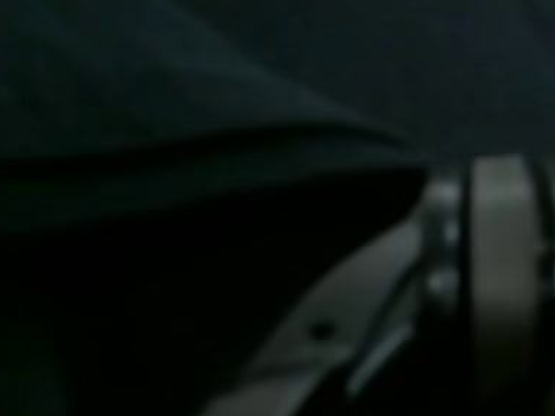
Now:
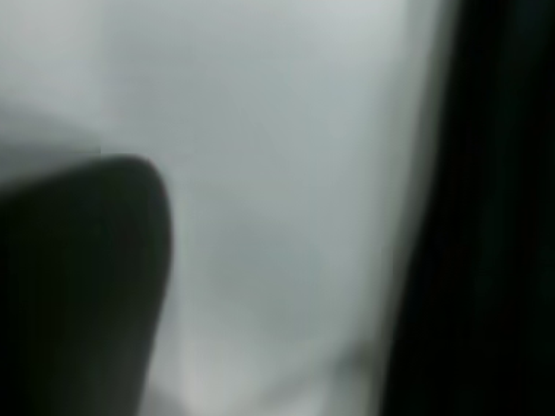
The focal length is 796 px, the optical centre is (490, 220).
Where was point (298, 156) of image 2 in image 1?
out of view
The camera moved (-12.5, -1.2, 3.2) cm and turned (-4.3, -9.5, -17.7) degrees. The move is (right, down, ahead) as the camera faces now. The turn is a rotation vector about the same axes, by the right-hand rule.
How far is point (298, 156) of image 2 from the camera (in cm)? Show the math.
In image 1: out of view, so can't triangulate
Depth by eye ≈ 12.3 cm
